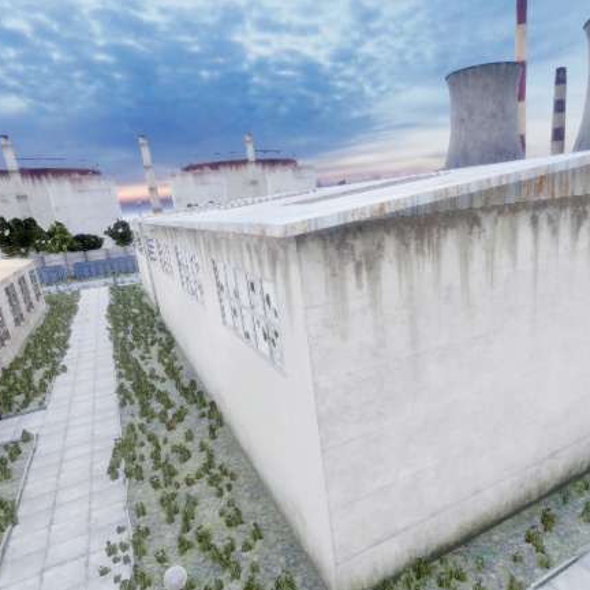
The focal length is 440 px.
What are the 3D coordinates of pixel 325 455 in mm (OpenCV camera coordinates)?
(600, 3021, 7985)

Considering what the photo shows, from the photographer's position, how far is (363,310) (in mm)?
7836

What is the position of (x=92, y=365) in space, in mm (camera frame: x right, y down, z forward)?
(-12070, 4386, 28092)

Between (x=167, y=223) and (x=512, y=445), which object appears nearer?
(x=512, y=445)

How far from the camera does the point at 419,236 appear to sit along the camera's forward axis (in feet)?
26.4

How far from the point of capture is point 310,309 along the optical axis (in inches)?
293

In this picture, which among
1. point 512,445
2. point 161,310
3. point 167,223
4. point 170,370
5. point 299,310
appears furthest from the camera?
point 161,310

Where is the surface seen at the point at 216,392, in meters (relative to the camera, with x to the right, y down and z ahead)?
(-3.15, 4.10, 18.43)

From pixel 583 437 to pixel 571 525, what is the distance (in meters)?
2.52

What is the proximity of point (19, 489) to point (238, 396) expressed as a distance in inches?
311

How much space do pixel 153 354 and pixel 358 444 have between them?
2282 centimetres

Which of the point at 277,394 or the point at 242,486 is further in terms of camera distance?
the point at 242,486

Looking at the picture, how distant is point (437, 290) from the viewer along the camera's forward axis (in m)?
8.41

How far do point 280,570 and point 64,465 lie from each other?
1027 centimetres

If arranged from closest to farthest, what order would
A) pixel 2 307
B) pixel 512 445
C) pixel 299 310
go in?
pixel 299 310 → pixel 512 445 → pixel 2 307

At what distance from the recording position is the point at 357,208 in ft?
22.4

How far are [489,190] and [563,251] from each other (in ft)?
9.34

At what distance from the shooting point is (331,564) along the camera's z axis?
28.3 feet

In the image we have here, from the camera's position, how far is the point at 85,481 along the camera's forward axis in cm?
1540

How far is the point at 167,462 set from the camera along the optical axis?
15802 mm

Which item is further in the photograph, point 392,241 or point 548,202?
point 548,202

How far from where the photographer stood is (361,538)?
8613 mm

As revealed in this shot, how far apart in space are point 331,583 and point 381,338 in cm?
549
